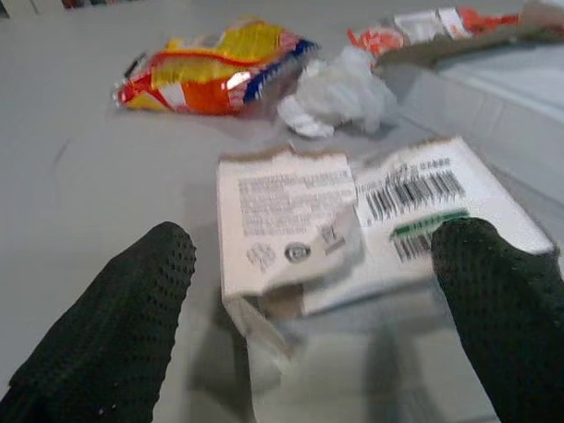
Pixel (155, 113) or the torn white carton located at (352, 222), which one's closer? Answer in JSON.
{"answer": "torn white carton located at (352, 222)"}

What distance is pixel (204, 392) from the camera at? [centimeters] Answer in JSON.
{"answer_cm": 10.8}

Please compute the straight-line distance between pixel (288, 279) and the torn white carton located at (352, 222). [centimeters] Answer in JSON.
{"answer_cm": 3.3}

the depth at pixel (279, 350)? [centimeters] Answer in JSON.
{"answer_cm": 11.5}

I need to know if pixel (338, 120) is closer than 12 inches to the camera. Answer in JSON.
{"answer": true}

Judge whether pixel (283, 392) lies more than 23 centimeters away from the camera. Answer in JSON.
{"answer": false}

